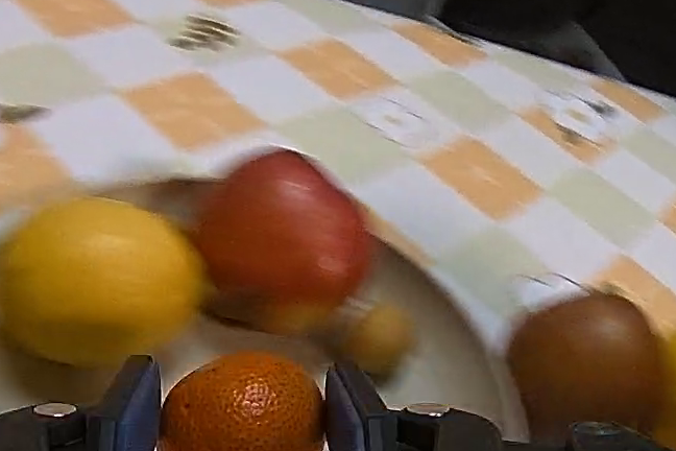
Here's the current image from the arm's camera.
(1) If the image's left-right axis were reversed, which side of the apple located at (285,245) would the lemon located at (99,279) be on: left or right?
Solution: right
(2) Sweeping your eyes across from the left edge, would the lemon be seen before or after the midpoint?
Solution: before
